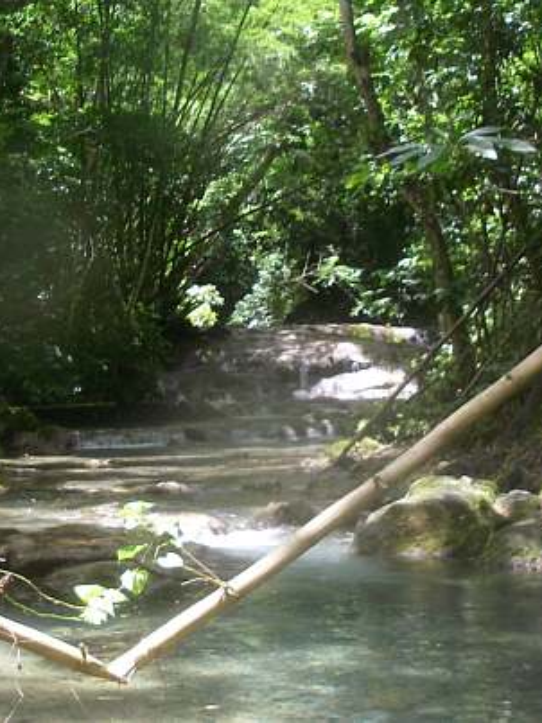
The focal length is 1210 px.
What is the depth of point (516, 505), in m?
7.641
